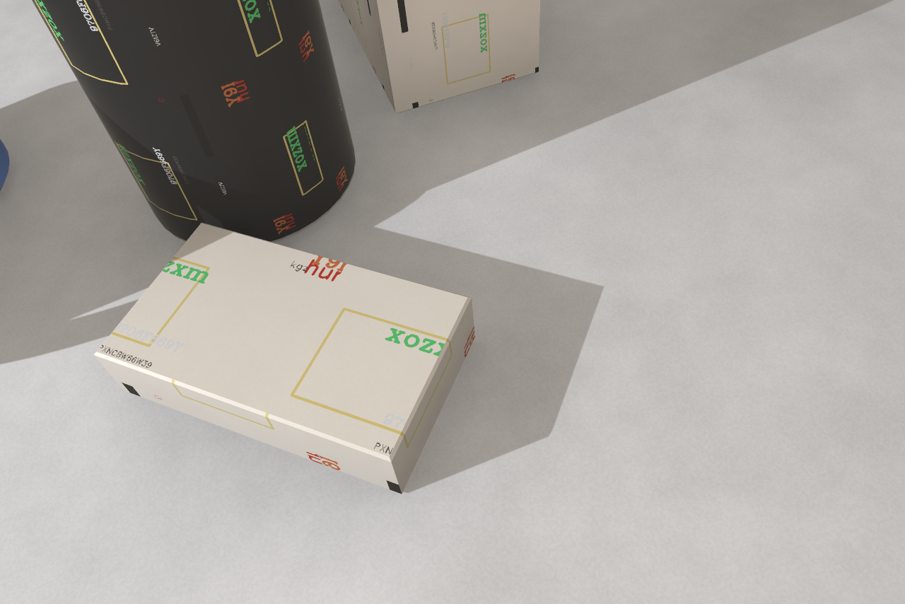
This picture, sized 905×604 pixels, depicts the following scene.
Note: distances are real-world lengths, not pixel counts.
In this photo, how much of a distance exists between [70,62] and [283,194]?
67mm

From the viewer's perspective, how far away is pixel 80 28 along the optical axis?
0.586 ft

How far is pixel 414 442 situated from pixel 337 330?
0.121 ft

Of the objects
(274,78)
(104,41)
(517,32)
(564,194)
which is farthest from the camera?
(517,32)

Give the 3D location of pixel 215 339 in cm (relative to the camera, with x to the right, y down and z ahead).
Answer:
(-6.4, 1.0, 19.7)

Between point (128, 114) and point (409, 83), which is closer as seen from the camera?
point (128, 114)

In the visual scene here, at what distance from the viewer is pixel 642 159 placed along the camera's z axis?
257mm

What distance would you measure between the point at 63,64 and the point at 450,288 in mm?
221

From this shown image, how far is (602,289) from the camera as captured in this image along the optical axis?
0.733 ft

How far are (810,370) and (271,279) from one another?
154 millimetres

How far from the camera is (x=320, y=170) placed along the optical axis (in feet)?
0.767

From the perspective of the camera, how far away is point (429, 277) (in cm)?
23.2

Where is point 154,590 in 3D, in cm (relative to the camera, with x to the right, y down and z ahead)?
(-7.3, 7.1, 17.8)

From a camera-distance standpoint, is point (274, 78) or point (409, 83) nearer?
point (274, 78)

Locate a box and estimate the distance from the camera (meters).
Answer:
(295, 351), 0.193 meters

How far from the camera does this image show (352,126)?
0.281 m

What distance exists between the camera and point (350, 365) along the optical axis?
0.619 ft

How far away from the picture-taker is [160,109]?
0.195 m
